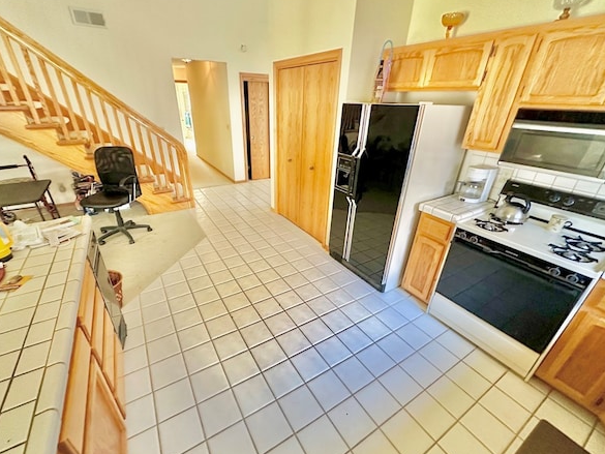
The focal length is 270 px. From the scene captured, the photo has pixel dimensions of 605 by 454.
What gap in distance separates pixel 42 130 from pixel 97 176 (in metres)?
0.68

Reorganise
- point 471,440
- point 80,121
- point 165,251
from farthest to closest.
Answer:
1. point 80,121
2. point 165,251
3. point 471,440

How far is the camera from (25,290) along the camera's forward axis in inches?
40.8

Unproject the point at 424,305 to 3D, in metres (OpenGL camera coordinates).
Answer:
(1.08, -0.70, -2.41)

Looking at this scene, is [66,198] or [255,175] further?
[255,175]

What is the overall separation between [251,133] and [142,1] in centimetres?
247

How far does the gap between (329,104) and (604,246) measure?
2.27 metres

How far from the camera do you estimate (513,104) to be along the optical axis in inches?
69.9

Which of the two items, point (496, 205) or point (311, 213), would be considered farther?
point (311, 213)

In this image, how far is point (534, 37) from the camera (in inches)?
63.5

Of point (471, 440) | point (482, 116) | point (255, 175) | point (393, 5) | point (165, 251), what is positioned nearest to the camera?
point (471, 440)

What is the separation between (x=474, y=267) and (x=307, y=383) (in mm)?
1383

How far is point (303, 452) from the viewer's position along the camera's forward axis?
136 cm

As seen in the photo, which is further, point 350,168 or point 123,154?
point 123,154

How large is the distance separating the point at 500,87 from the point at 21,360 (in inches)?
107

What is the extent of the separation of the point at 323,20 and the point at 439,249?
2.28 meters

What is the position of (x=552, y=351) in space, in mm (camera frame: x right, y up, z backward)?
(1491, -745, -1644)

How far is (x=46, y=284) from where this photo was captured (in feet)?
3.52

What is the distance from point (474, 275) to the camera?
6.31 feet

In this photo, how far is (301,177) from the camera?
11.0 feet

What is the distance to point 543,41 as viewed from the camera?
62.6 inches

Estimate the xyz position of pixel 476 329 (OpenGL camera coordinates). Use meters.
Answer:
(1.26, -0.75, -1.99)

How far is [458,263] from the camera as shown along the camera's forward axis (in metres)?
2.01
